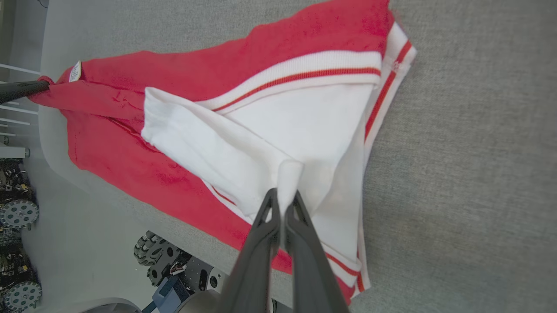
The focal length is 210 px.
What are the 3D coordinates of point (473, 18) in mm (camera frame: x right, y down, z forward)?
(105, -84, 109)

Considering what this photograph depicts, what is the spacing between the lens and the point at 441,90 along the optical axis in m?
0.116

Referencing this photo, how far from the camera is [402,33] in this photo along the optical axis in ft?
0.393

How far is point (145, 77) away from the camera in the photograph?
0.225 m

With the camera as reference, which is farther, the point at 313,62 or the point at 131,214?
the point at 131,214

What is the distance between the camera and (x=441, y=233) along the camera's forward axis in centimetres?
11.8

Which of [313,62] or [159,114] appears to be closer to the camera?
[313,62]

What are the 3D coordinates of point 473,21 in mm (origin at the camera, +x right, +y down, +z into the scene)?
(105, -83, 108)

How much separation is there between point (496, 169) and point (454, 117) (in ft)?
0.111

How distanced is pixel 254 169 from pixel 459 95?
4.96 inches

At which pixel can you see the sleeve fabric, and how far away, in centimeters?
(243, 143), 16.1 centimeters

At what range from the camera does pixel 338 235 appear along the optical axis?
0.138 meters

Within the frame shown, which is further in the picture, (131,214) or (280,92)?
(131,214)

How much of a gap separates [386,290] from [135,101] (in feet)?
0.946

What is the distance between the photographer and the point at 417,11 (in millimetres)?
121

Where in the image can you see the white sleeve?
[291, 173]

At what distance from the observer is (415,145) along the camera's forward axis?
12.2 cm

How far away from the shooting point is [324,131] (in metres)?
0.141

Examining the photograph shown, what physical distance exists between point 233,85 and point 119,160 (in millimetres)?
179
